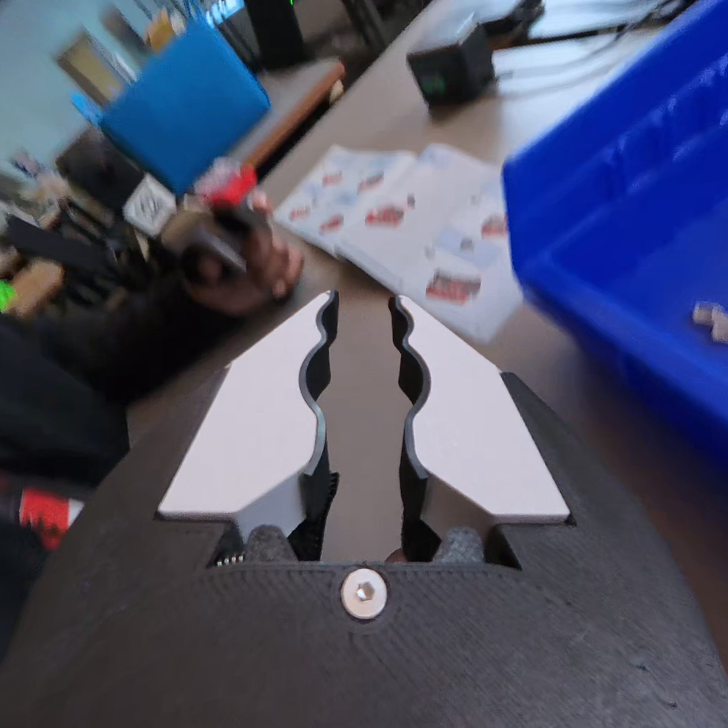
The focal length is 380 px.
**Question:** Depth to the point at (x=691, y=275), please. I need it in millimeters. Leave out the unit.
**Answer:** 186

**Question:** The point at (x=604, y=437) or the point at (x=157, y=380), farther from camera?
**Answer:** point at (x=157, y=380)

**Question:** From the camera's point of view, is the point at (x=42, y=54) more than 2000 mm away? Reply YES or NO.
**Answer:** YES

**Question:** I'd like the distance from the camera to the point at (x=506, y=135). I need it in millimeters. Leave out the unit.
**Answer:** 321

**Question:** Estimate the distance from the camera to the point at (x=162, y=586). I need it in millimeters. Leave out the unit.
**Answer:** 57

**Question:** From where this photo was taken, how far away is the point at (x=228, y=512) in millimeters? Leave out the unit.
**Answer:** 66

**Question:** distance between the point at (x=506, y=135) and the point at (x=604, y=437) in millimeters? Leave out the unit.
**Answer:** 276

